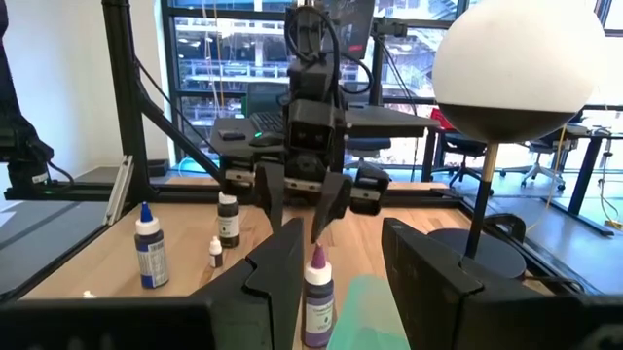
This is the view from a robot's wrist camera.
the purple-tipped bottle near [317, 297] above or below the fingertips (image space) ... Below
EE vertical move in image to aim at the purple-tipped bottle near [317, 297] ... Down
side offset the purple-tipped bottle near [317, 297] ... Left by 0.009 meters
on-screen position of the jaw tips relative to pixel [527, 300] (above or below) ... Above
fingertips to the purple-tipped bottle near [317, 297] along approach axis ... 0.161 meters
